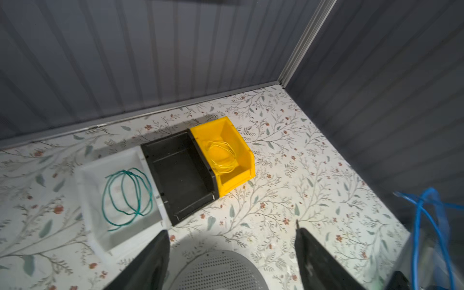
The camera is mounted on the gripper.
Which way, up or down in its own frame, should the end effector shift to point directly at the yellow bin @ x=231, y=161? Shift down.
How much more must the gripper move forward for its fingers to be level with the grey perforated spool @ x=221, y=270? Roughly 112 mm.
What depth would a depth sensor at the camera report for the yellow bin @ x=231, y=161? Estimated at 495 mm.
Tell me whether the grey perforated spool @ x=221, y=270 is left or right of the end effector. Left!
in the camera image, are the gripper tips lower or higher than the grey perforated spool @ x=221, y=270 In the camera image, the gripper tips appear higher than the grey perforated spool @ x=221, y=270.
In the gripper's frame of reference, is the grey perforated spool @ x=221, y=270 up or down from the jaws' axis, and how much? Shift 243 mm down to line up.
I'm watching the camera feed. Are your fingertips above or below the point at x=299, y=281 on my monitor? In the 2D image, the fingertips are above the point at x=299, y=281.
